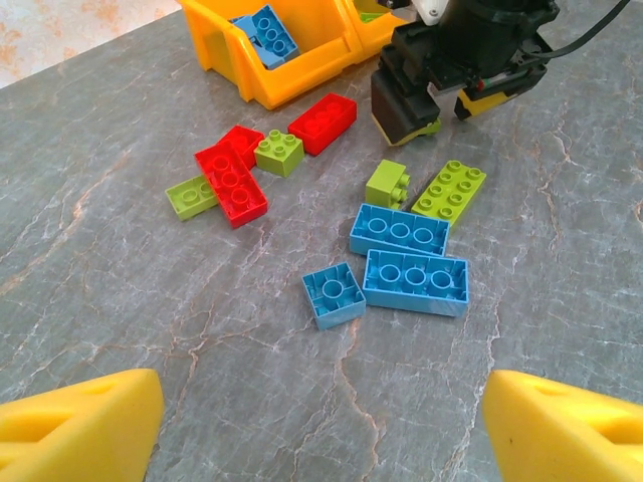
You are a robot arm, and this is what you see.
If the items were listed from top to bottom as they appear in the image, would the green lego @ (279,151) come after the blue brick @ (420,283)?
No.
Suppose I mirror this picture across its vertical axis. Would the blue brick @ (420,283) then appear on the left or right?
Left.
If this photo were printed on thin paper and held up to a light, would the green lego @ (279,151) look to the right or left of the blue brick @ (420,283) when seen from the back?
Right.
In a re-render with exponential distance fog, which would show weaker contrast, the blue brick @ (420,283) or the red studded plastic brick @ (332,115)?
The red studded plastic brick.
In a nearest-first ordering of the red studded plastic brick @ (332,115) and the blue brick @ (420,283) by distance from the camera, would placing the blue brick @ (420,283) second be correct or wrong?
Wrong.
